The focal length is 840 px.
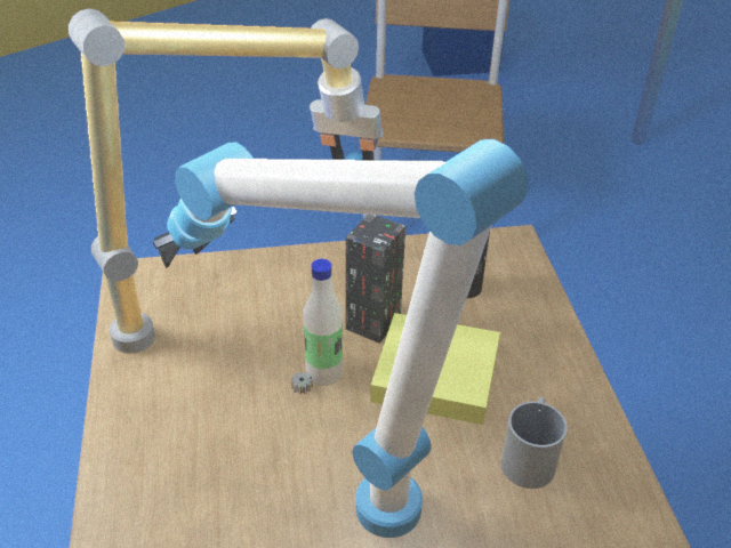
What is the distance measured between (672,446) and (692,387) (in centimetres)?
24.2

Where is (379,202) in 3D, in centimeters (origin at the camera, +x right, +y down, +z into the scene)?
(1.4, -6.9, 81.1)

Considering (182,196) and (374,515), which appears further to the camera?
(374,515)

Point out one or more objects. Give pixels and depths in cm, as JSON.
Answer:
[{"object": "bottle", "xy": [323, 328], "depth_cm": 127.5}, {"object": "box", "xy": [374, 276], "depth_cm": 134.3}, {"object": "mug", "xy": [531, 458], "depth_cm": 117.4}, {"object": "gear", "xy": [302, 383], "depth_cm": 134.3}]

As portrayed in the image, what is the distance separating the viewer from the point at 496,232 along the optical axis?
1.670 m

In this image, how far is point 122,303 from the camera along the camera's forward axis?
1350 millimetres

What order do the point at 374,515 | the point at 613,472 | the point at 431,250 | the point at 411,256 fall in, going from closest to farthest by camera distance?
1. the point at 431,250
2. the point at 374,515
3. the point at 613,472
4. the point at 411,256

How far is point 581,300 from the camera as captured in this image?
8.846 ft

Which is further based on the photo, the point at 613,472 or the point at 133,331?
the point at 133,331

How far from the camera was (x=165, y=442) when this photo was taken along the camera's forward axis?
50.10 inches

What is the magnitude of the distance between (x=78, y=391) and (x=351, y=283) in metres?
1.315

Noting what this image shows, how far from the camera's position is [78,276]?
2.750 meters

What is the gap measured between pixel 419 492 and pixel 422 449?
116 mm

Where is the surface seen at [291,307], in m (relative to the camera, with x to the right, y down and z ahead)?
(-0.131, 0.060, 1.499)

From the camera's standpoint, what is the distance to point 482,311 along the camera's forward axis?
1.499 metres

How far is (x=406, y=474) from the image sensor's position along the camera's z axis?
1.086 metres

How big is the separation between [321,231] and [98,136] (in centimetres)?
180.1

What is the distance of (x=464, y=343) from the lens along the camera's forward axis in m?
1.379
